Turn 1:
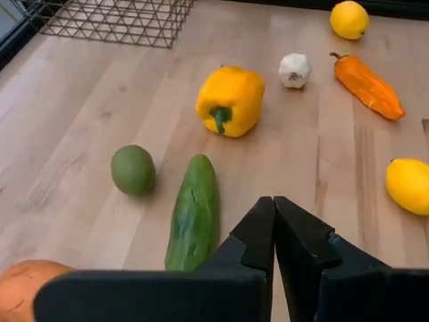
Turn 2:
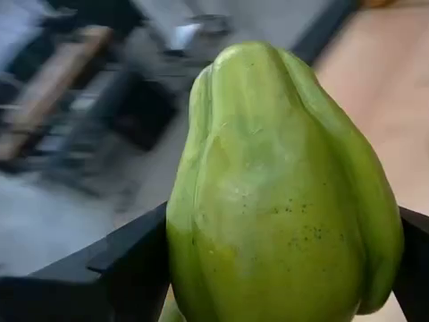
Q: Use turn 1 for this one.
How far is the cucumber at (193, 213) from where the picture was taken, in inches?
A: 11.0 inches
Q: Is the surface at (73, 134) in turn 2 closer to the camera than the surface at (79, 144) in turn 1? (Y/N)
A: N
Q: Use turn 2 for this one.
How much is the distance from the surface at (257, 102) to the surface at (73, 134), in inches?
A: 110.2 inches
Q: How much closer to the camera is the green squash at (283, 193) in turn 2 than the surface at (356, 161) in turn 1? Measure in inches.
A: 10.8 inches
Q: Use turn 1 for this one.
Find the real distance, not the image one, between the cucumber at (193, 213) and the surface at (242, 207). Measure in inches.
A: 2.6 inches
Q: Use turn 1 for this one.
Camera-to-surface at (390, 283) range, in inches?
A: 1.3 inches
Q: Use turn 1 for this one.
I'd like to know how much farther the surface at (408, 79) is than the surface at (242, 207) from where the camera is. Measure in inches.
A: 3.6 inches
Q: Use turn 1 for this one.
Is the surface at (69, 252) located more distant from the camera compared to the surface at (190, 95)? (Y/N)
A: N
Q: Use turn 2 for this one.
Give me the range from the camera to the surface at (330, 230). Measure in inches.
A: 2.5 inches
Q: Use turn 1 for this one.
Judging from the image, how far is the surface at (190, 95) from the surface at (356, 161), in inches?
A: 9.6 inches
